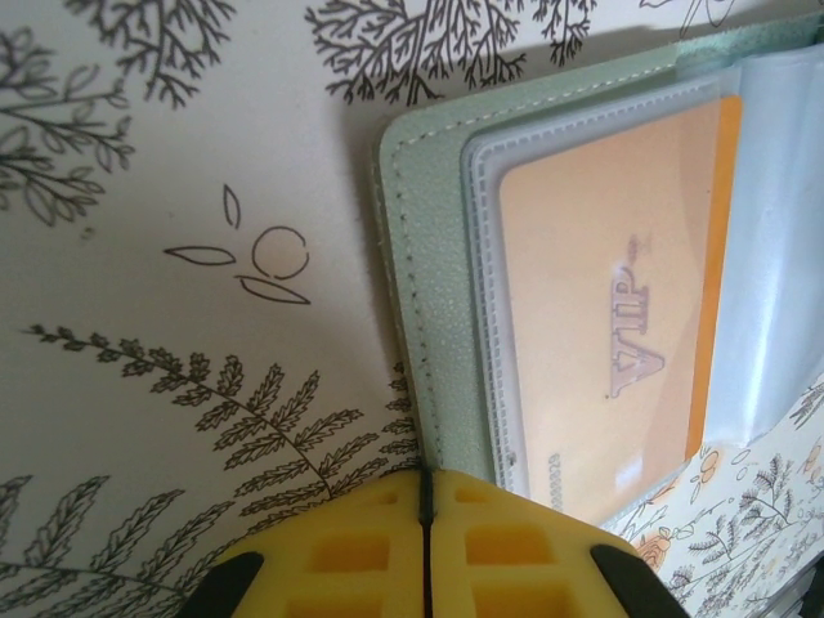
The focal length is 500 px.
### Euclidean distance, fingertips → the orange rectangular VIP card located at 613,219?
About 5.9 cm from the orange rectangular VIP card located at 613,219.

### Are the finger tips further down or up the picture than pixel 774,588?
The finger tips are further up in the picture.

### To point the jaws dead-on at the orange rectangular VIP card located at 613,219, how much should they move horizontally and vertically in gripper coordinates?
To line the gripper up with the orange rectangular VIP card located at 613,219 in its own frame, it should move 3.1 cm to the right and 4.9 cm up.

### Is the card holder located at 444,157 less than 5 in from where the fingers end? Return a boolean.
True

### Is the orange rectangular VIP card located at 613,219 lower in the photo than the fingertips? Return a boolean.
False.

